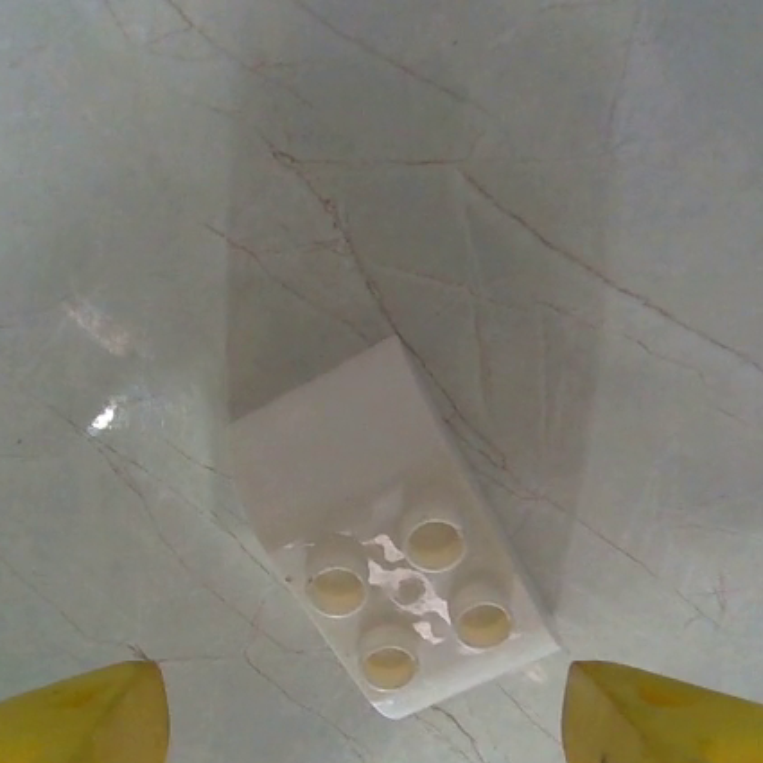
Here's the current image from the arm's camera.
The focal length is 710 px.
Taken left-right from the claw, the cream brick at (386, 539) is located 0.4 cm to the right.
Ignoring sideways offset, the cream brick at (386, 539) is ahead of the fingertips along the gripper's axis by 2.0 cm.
In tool coordinates, the vertical delta from the gripper's pointing axis to the cream brick at (386, 539) is 1.2 cm up.
